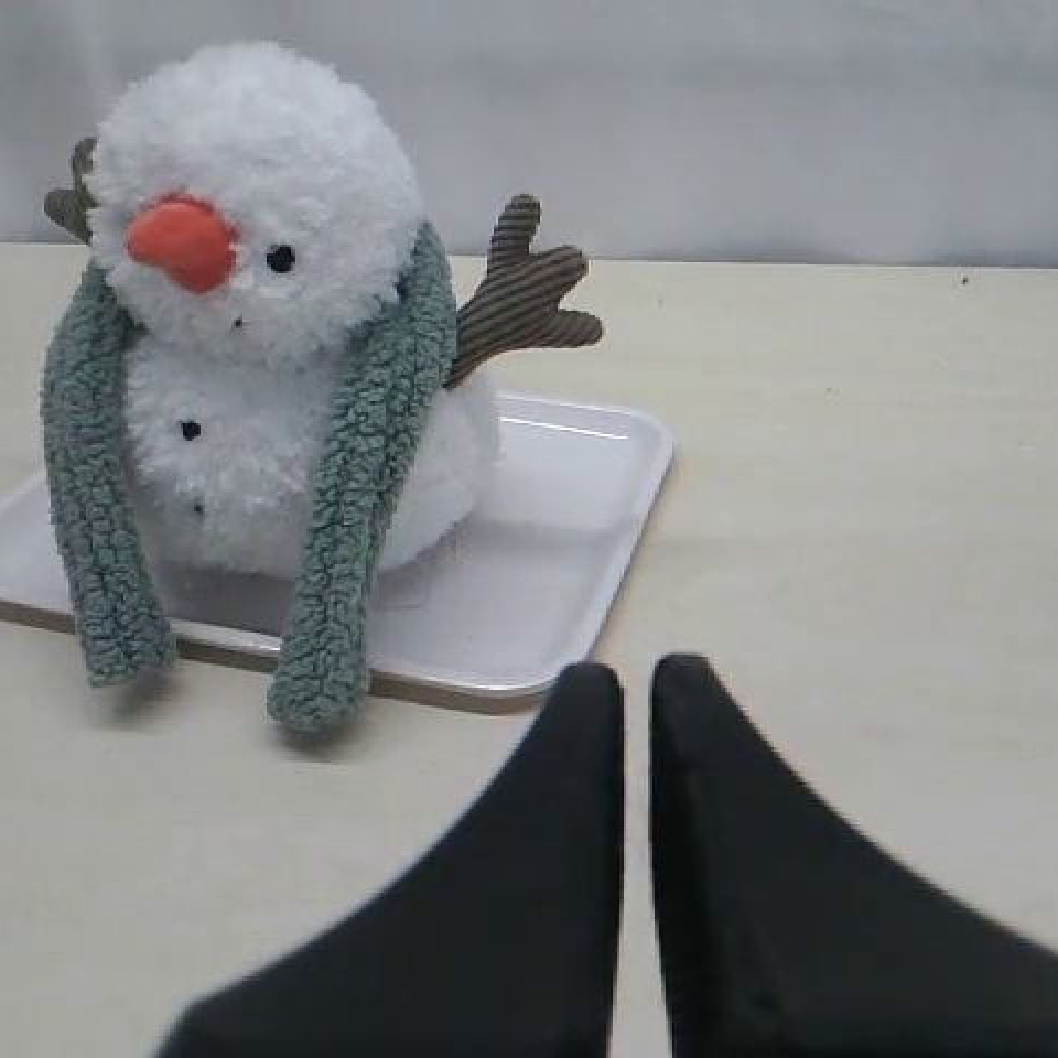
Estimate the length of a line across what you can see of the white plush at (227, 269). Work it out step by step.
Real size ~ 16.6 cm
Endpoints: (139, 521), (302, 57)
Size in the image = sqrt((302 - 139)**2 + (521 - 57)**2) = 492 px
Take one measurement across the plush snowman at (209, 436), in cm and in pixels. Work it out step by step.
Real size ~ 18.8 cm
Endpoints: (80, 632), (400, 148)
Size in the image = sqrt((400 - 80)**2 + (632 - 148)**2) = 580 px
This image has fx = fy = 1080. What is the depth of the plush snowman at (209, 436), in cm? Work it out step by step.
Depth = focal length * real size / size in the image = 1080 * 18.8 / 580 = 35.0 cm
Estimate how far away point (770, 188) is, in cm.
67.2
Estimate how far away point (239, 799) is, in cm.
34.2
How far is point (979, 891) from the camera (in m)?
0.315
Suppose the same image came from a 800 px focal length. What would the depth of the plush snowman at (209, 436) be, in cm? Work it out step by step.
Depth = focal length * real size / size in the image = 800 * 18.8 / 580 = 25.9 cm
